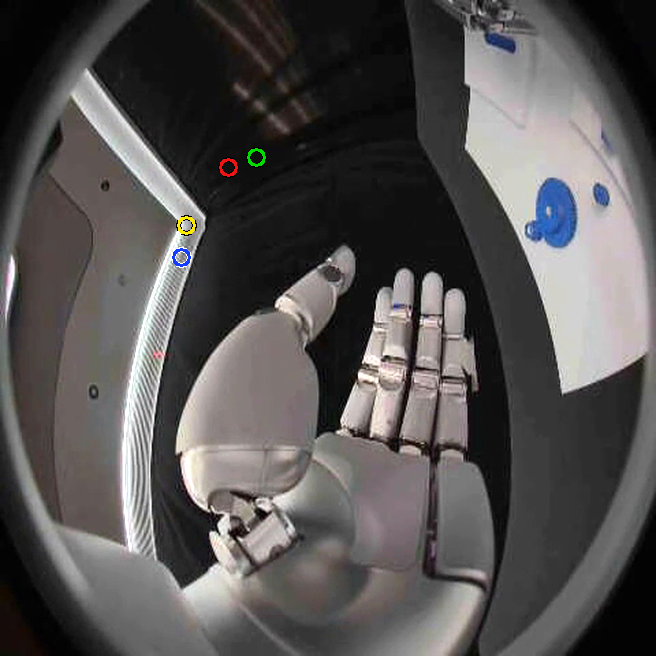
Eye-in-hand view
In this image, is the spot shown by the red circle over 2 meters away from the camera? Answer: no
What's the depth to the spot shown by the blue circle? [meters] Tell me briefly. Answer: 1.29 meters from the camera.
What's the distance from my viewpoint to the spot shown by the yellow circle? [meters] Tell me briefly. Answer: About 1.31 meters from the camera.
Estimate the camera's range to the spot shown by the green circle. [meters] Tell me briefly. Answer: About 1.15 meters from the camera.
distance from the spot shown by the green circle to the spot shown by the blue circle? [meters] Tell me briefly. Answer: ~0.94 meters
